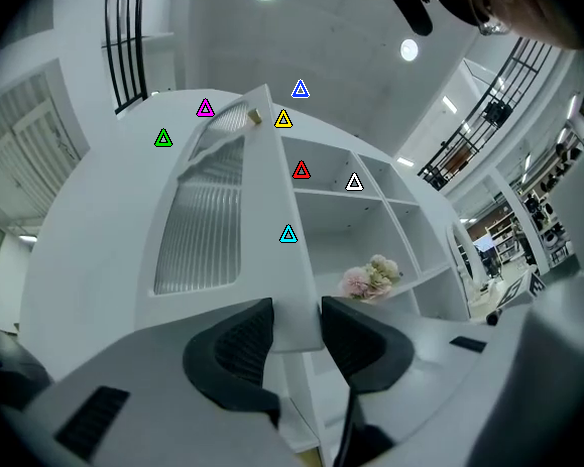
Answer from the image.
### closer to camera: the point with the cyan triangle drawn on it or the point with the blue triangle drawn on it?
The point with the cyan triangle drawn on it.

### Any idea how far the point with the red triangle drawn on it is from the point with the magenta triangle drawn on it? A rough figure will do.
135 cm.

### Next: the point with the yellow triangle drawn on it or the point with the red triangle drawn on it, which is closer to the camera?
The point with the red triangle drawn on it.

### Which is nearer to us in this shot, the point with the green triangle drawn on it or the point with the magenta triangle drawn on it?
The point with the green triangle drawn on it.

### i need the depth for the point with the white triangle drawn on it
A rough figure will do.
67 cm.

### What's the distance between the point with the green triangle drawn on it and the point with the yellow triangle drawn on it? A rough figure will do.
108 cm.

